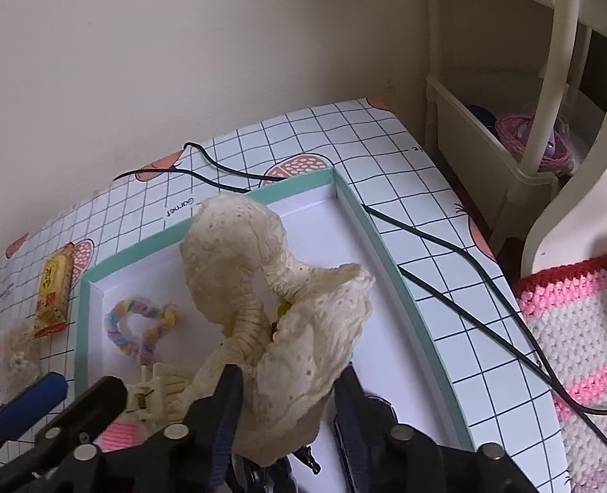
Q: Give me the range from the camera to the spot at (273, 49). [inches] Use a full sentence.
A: The spot at (273, 49) is at a depth of 12.4 in.
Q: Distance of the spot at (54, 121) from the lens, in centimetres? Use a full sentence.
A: Relative to the camera, the spot at (54, 121) sits at a depth of 29.1 cm.
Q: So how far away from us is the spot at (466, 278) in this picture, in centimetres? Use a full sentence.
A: The distance from the camera to the spot at (466, 278) is 19.4 cm.
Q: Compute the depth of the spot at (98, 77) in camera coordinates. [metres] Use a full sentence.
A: Along the camera's viewing axis, the spot at (98, 77) is 0.276 m out.
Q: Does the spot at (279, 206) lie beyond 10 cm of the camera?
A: yes
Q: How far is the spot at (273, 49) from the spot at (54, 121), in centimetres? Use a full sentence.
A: The spot at (54, 121) lies at a distance from the spot at (273, 49) of about 29.6 cm.
